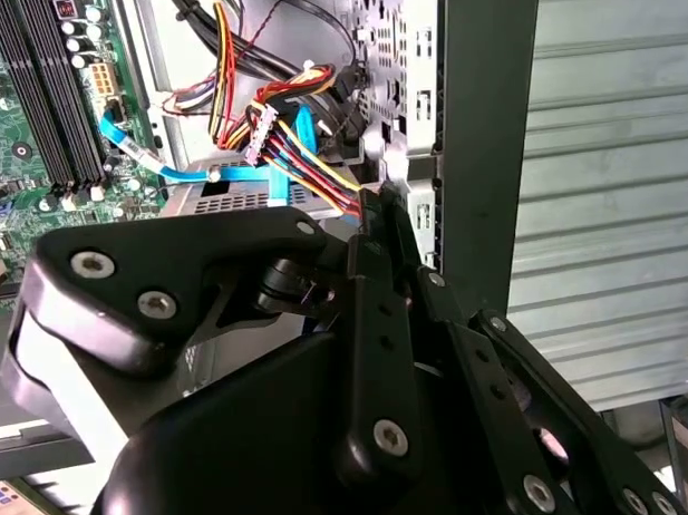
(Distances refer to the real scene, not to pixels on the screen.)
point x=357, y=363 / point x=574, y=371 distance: 51 centimetres
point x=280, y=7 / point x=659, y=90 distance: 32 centimetres
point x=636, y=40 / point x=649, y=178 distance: 13 centimetres
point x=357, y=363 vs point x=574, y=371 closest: point x=357, y=363
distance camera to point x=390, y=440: 7 centimetres
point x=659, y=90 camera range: 37 centimetres
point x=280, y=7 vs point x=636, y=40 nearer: point x=280, y=7
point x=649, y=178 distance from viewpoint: 40 centimetres
